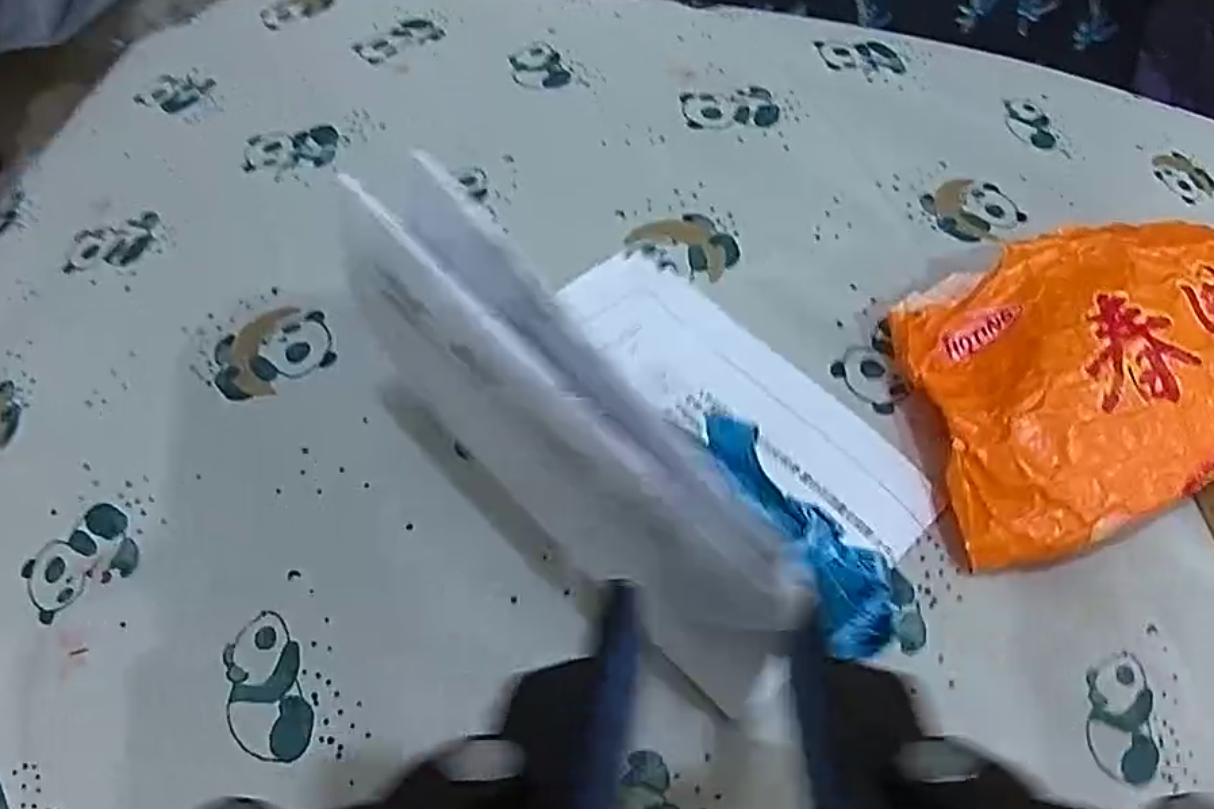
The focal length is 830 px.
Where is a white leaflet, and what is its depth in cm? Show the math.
Position in the image: (775, 388)
Endpoints: (583, 274), (918, 541)
Size in pixels = √((918 - 583)² + (541 - 274)²) = 428 px
Actual size ≈ 11.1 cm
Distance from the camera = focal length · actual size / size in pixels = 830 · 11.1 / 428 = 21.5 cm
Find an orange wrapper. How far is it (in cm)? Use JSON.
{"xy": [1111, 388], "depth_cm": 18.4}
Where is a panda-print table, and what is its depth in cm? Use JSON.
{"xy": [164, 347], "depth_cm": 19.5}
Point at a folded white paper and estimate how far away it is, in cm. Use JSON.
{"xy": [544, 399], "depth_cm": 12.7}
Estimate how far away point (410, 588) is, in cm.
16.6
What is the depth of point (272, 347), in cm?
19.9
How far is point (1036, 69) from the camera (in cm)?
32.9
